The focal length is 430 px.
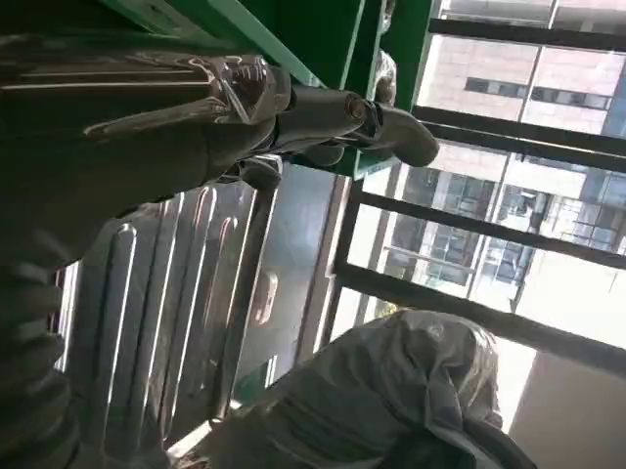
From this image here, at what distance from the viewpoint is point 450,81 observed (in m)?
2.864

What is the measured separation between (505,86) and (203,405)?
285.0 cm

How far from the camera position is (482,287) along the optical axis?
2616 millimetres

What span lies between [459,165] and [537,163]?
0.460 m

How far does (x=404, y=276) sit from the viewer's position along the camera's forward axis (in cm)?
286.4

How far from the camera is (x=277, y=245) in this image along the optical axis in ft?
2.151

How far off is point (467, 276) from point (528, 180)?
0.692 metres

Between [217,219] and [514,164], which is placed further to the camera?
[514,164]

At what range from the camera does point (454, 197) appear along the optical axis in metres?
2.768

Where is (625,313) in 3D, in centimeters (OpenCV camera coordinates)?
(165.9, 41.9, 220.9)

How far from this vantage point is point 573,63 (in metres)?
2.540

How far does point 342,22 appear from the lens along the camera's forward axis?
0.491 m

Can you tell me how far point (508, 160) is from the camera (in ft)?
8.620

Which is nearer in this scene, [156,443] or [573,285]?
[156,443]

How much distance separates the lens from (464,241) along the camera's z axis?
268.8cm

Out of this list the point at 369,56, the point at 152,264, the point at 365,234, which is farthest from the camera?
the point at 365,234

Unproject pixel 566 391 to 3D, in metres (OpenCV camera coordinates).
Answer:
(1.280, 0.793, 2.103)

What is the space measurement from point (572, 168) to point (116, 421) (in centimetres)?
274.9

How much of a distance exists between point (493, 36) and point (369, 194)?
1282 mm

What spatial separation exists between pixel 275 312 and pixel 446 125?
2.414 meters

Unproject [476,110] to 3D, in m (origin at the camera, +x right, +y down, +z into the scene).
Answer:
(1.079, -0.814, 2.778)

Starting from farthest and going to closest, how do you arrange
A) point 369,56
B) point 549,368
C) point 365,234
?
point 365,234 > point 549,368 > point 369,56

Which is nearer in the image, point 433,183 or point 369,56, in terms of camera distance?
point 369,56
